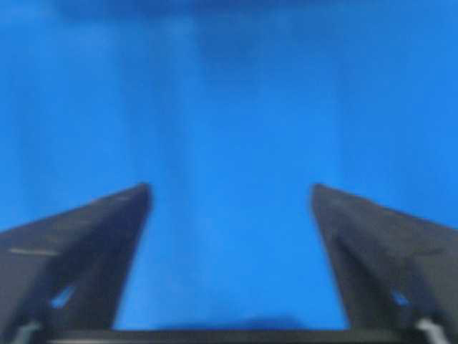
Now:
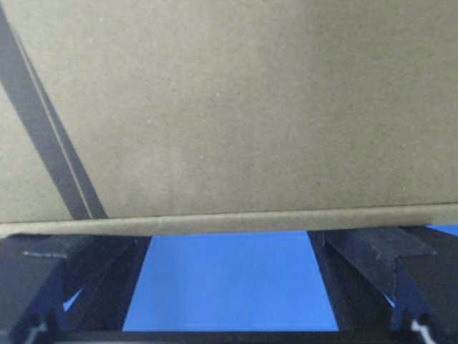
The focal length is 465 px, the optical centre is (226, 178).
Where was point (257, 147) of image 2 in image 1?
out of view
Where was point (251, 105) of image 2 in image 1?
out of view
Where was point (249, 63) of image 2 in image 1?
out of view
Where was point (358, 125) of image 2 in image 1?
out of view
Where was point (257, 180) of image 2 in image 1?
out of view
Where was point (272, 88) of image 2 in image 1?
out of view
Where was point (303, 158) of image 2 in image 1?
out of view
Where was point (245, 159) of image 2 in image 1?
out of view
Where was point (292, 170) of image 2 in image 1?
out of view
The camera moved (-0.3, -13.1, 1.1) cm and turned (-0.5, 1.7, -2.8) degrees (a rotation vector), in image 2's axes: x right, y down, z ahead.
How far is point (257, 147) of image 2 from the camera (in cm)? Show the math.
In image 1: out of view, so can't triangulate
Depth: about 9.7 cm
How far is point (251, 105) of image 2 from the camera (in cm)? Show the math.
In image 1: out of view, so can't triangulate
Depth: about 9.2 cm
